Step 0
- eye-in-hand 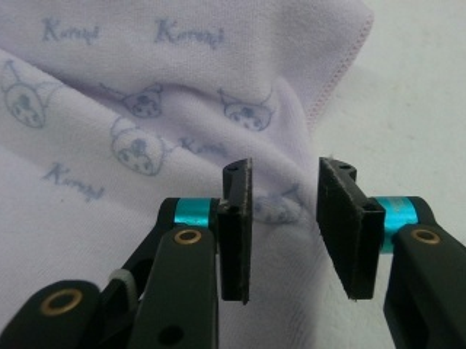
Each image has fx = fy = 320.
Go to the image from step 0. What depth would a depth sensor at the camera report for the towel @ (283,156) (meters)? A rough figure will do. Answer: The depth is 0.12 m.
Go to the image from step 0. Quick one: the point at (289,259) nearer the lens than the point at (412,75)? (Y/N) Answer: Y
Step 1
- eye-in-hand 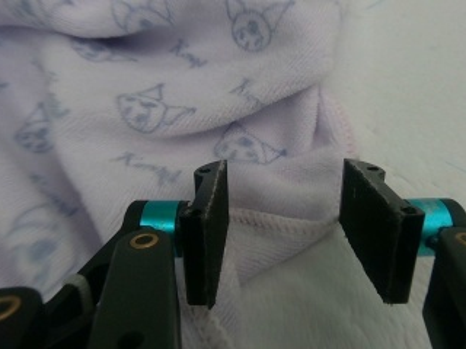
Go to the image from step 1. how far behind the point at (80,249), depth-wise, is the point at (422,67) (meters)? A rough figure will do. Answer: It's 0.03 m deeper.
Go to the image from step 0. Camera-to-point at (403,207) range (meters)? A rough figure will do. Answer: It's roughly 0.08 m from the lens.
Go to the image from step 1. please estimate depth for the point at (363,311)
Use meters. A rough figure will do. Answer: It's roughly 0.10 m from the lens.
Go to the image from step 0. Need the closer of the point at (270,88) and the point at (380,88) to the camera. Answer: Should be the point at (270,88).
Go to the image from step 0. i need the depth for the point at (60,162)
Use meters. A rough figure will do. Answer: About 0.12 m.
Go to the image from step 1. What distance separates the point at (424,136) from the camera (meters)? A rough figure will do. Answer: That's 0.12 m.
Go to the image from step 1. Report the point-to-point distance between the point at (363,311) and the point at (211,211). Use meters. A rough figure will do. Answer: About 0.06 m.
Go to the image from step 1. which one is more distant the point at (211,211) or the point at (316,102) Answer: The point at (316,102) is farther.
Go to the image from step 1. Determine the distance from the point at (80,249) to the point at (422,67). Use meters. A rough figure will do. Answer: Around 0.16 m.
